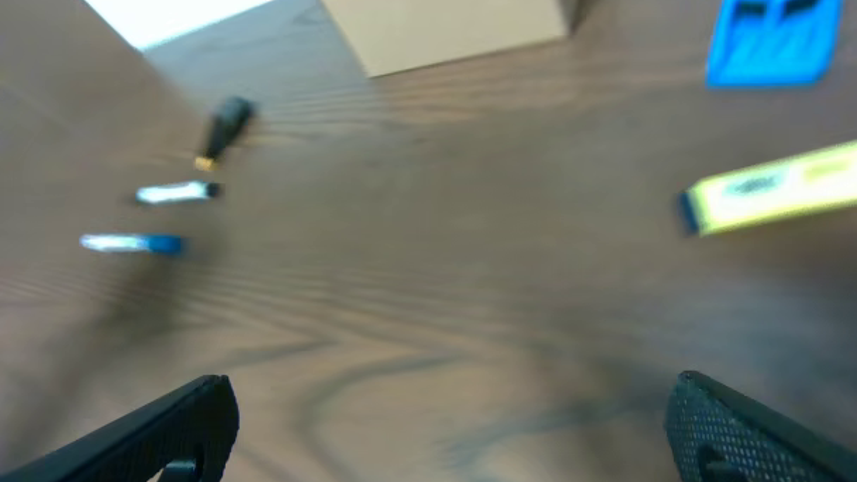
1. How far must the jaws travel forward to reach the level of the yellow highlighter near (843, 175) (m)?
0.113 m.
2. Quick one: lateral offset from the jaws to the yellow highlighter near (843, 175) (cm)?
Right 16.5 cm.
